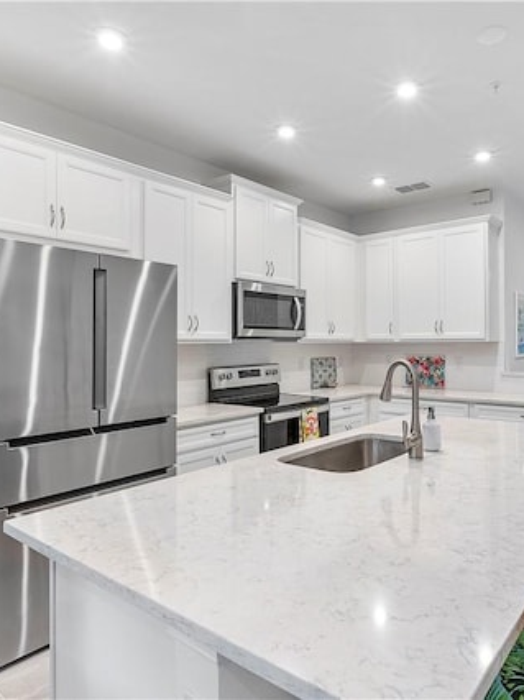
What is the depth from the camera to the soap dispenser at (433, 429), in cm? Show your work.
Edge pixels: (430, 406), (432, 452)
Physical span across the view ≈ 18.2 cm
Apparent span = sqrt((432 - 430)^2 + (452 - 406)^2) = 46 px
Focal length ≈ 510 px
Distance from the camera = focal length * physical span / apparent span = 510 * 18.2 / 46 = 201.8 cm
